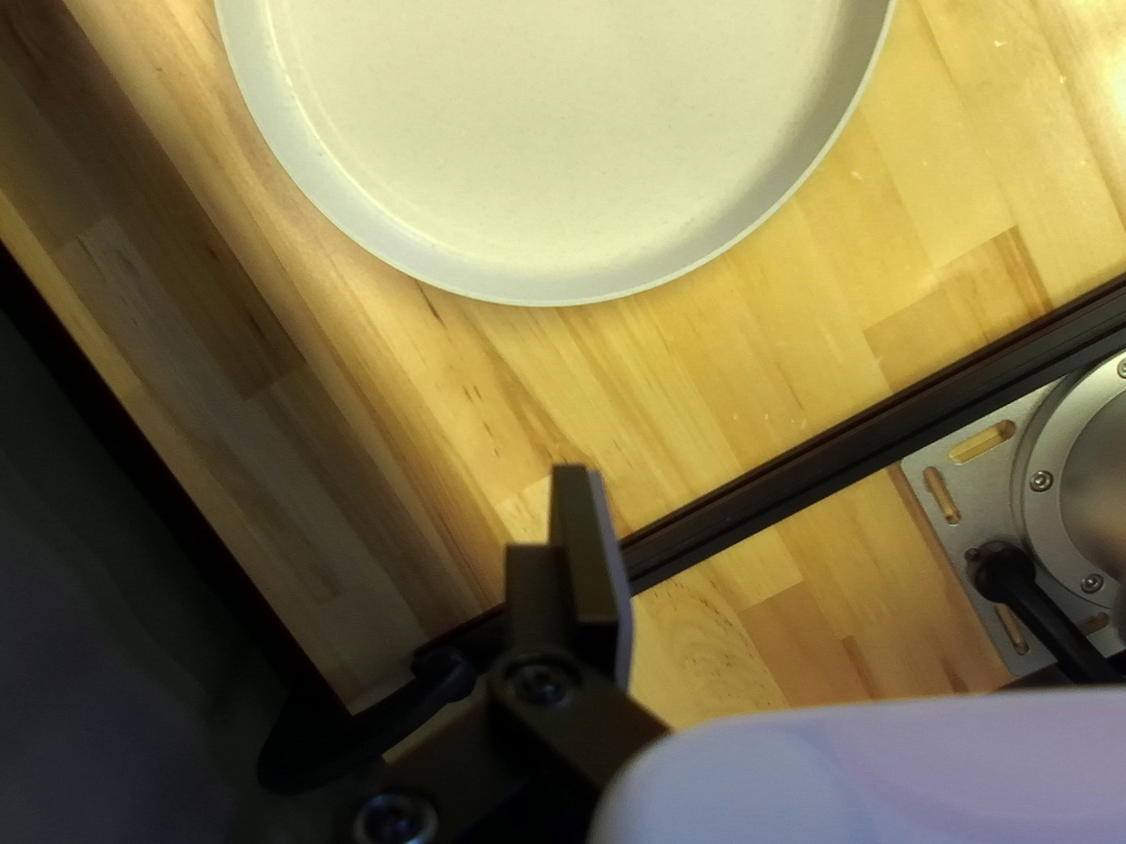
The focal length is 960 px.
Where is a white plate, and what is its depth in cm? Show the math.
Position in the image: (544, 147)
Opposite edges: (274, 152), (823, 152)
Size in pixels = 823 - 274 = 549 px
True size: about 21.2 cm
Depth = focal length * true size / size in pixels = 960 * 21.2 / 549 = 37.1 cm
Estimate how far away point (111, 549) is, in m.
0.501
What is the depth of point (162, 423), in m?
0.435
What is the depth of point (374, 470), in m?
0.437
